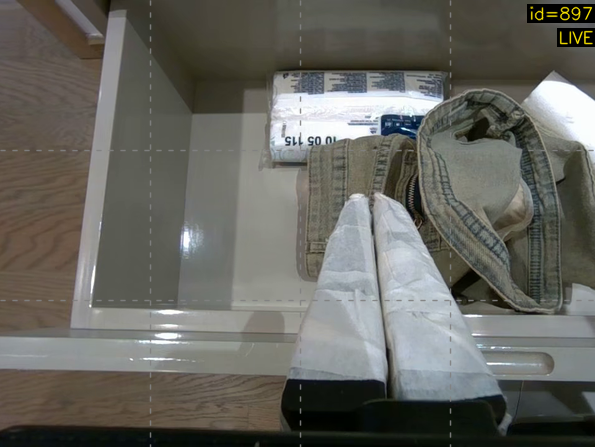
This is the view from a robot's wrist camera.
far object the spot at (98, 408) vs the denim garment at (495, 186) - The spot at (98, 408)
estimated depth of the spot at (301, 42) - 41 centimetres
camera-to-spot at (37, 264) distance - 90 centimetres
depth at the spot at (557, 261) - 33 centimetres
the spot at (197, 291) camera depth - 44 centimetres
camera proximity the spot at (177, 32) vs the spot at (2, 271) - The spot at (177, 32)
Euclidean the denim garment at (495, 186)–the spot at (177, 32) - 32 centimetres
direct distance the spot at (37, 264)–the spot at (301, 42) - 78 centimetres
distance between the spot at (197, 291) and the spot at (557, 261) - 35 centimetres
